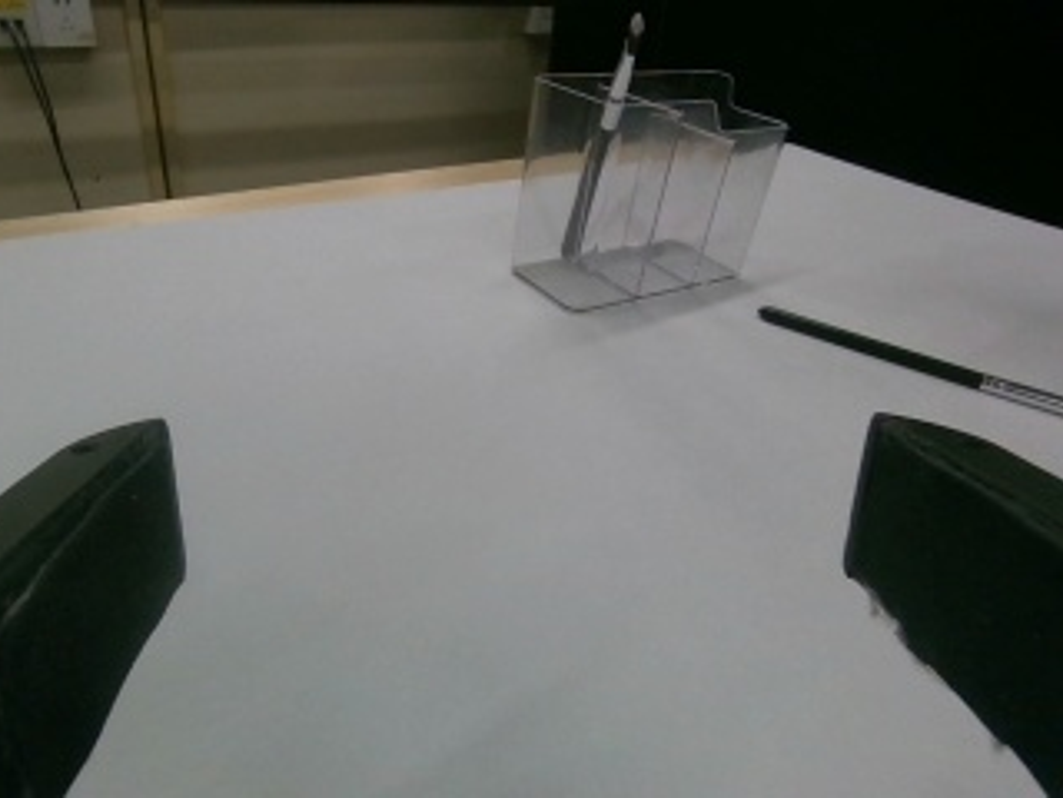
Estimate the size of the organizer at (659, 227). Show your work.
Actual size ≈ 12.2 cm
Edges: (635, 298), (665, 74)
Size in the image = √((665 - 635)² + (298 - 74)²) = 226 px
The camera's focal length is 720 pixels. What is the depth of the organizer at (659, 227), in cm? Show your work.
Depth = focal length · actual size / size in the image = 720 · 12.2 / 226 = 38.9 cm
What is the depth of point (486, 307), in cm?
36.0
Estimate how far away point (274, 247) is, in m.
0.401
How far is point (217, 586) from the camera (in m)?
0.204
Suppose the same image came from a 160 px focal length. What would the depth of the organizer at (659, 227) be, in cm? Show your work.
Depth = focal length · actual size / size in the image = 160 · 12.2 / 226 = 8.6 cm
